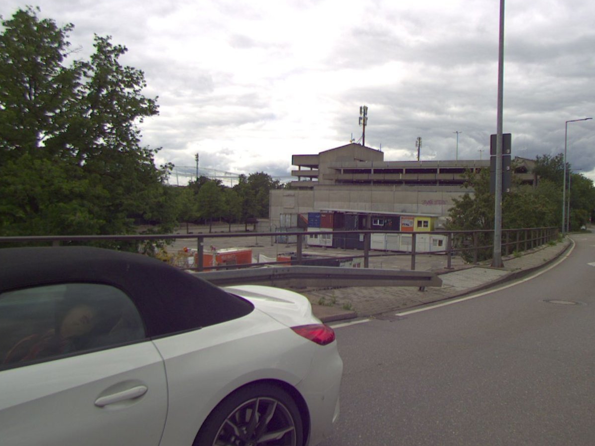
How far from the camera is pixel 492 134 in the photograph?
14457 mm

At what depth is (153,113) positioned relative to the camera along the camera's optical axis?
18302mm

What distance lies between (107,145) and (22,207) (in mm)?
3957

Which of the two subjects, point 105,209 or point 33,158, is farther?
point 105,209

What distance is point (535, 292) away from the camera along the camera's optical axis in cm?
1042

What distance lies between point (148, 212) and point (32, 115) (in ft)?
15.7

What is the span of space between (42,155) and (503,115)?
15440mm

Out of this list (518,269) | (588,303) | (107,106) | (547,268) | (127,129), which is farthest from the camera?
(107,106)

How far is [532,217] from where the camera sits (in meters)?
33.4

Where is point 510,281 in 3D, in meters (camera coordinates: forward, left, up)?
(12.52, -5.45, -1.42)

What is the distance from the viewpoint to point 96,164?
56.1ft

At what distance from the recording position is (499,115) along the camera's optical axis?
46.6 feet

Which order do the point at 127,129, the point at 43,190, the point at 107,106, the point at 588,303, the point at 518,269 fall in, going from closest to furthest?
1. the point at 588,303
2. the point at 518,269
3. the point at 43,190
4. the point at 127,129
5. the point at 107,106

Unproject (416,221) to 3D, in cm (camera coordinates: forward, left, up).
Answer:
(7810, -1891, 25)

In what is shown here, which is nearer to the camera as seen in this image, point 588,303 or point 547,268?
point 588,303

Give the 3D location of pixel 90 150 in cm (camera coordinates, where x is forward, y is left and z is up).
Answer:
(1845, 770, 260)

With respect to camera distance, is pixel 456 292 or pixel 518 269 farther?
pixel 518 269

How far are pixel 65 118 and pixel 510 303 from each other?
14086 mm

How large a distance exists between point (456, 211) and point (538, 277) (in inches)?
787

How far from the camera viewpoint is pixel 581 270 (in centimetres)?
1523

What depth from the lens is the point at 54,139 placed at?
1753 centimetres

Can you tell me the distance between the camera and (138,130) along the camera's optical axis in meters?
17.4

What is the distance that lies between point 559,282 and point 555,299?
329cm
